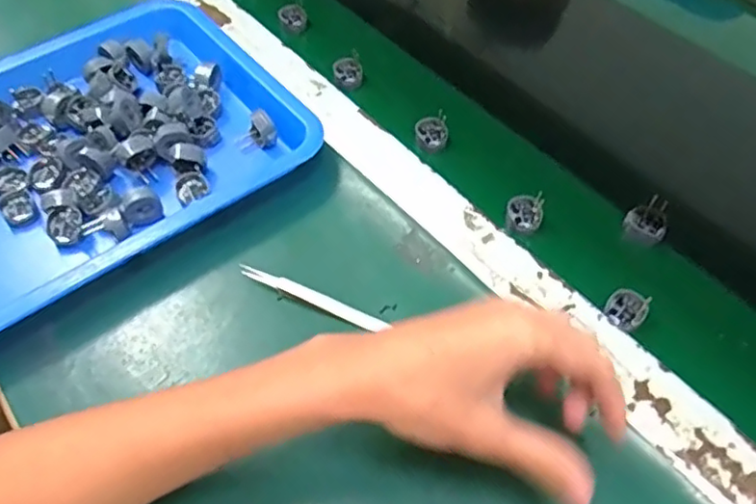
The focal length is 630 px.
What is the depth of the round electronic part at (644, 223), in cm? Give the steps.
Edge pixels: (654, 194), (654, 245)
Physical size ≈ 3.8 cm
Size in the image = 245 − 194 = 51 px
Depth = focal length × physical size ÷ size in the image = 630 × 3.8 ÷ 51 = 46.9 cm
